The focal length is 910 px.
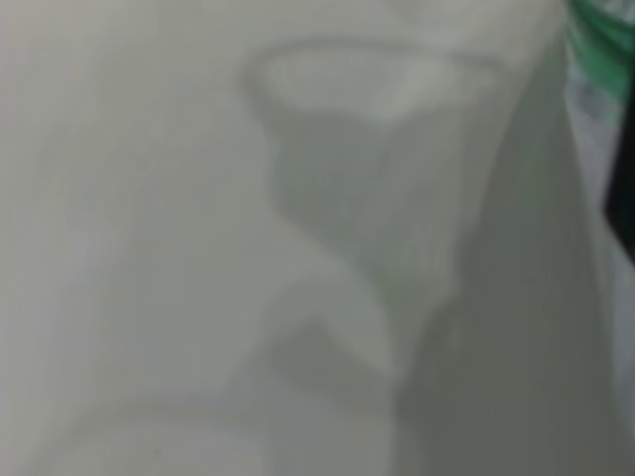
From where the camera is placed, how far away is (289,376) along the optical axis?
0.210 metres

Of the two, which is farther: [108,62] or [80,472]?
[108,62]

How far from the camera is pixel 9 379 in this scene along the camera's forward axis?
0.677ft

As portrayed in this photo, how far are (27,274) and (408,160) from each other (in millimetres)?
103

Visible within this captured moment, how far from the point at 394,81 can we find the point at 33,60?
10.3 centimetres

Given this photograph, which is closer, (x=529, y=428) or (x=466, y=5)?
(x=529, y=428)

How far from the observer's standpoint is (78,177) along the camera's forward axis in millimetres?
245

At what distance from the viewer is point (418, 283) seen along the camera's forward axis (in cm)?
22.7

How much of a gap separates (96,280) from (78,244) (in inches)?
0.48

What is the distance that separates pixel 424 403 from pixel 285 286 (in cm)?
4.6

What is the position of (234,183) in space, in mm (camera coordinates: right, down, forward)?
(-22, -14, 246)

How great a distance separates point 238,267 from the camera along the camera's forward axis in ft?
0.750

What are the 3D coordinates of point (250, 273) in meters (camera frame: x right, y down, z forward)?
(-0.016, 0.009, 0.228)

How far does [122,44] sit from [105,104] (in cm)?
2.5

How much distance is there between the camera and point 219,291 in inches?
8.81

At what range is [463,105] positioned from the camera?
0.873 ft

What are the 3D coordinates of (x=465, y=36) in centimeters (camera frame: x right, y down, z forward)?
(4.5, -6.2, 28.4)

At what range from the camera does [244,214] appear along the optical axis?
239 mm

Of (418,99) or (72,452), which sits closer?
(72,452)

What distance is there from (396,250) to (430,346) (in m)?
0.029

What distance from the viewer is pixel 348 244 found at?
234 millimetres
